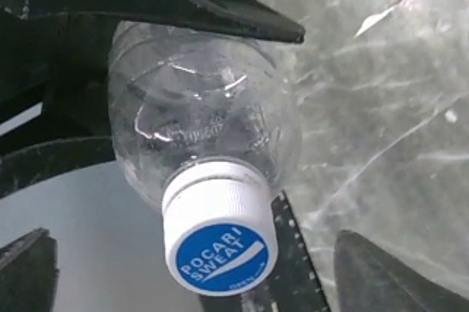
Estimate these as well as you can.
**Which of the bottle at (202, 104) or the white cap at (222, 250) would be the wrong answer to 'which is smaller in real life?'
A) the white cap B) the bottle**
B) the bottle

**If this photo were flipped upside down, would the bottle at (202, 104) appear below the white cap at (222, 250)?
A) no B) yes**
B) yes

